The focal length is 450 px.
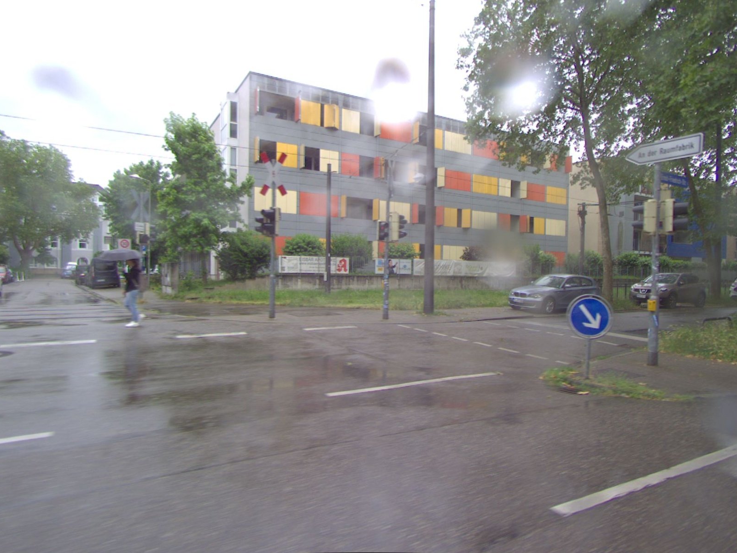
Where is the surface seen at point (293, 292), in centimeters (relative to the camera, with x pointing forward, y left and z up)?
(2157, 357, -75)

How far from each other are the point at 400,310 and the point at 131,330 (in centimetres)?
813

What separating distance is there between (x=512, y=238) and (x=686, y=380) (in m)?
32.8

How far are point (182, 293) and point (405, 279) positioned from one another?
12.4m

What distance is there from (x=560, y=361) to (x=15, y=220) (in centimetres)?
8209

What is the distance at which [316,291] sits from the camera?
22.2 meters

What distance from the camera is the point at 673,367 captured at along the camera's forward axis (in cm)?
661

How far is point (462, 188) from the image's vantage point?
35312 mm

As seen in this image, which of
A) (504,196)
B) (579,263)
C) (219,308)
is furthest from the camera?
(504,196)

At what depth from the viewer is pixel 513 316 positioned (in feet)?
25.0

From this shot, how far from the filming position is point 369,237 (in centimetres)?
3122

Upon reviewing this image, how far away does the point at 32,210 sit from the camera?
69717mm

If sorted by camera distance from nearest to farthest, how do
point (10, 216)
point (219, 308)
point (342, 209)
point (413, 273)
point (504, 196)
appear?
point (219, 308) → point (413, 273) → point (342, 209) → point (504, 196) → point (10, 216)

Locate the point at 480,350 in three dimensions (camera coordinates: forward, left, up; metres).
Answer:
(7.74, -1.92, -1.21)

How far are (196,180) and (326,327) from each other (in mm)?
15127

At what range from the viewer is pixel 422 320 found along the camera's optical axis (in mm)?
13257

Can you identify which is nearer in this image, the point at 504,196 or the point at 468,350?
the point at 468,350

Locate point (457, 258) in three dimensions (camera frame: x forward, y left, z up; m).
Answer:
(28.88, -5.68, 1.09)

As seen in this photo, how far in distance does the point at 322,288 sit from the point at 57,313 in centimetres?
1244

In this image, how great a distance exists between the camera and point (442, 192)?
3431 centimetres

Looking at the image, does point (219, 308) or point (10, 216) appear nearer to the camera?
point (219, 308)

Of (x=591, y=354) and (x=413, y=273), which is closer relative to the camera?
(x=591, y=354)

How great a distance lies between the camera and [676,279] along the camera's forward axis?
670 centimetres
